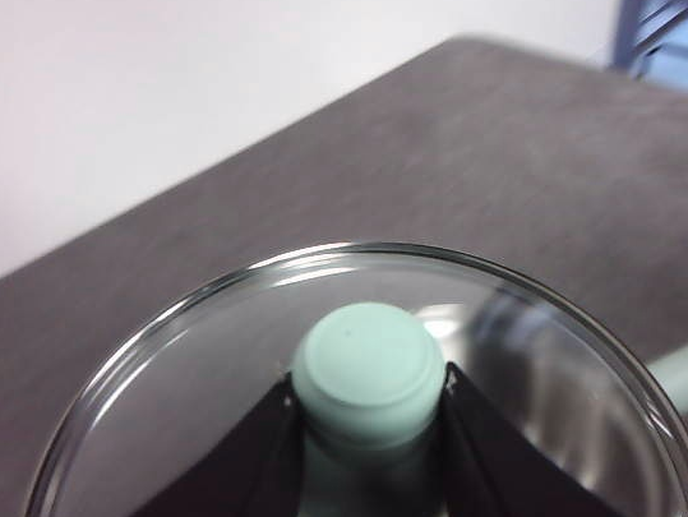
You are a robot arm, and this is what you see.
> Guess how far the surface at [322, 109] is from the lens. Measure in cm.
The depth is 75.9 centimeters.
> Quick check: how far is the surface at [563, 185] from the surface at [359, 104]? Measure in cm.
It's about 29.3 centimeters.
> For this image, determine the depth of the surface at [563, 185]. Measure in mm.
Around 599 millimeters.
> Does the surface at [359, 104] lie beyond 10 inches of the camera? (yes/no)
yes
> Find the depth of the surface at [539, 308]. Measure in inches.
It's roughly 6.7 inches from the lens.
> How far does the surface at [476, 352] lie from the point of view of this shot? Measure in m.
That's 0.165 meters.
